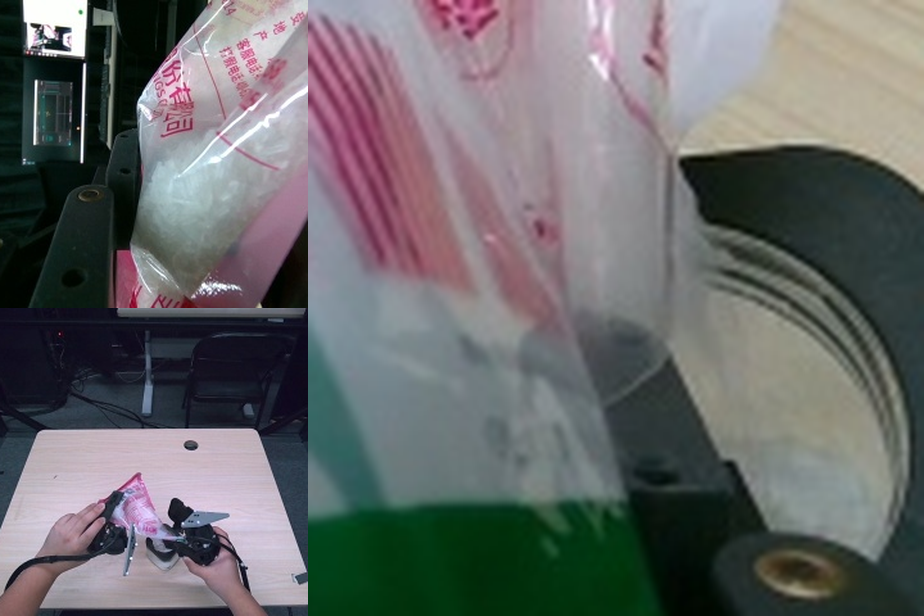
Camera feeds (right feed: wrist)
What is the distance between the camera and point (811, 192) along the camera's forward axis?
0.130 meters

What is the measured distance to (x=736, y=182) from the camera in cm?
12.6

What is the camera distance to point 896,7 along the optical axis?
0.864 ft

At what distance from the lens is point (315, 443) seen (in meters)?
0.056

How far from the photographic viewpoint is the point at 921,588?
102 mm

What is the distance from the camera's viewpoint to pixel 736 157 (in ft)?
0.433

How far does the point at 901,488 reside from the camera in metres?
0.111

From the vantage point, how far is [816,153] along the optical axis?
0.438ft

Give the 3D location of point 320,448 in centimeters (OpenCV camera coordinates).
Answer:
(-1.6, 0.7, 5.6)

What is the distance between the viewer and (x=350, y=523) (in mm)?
56
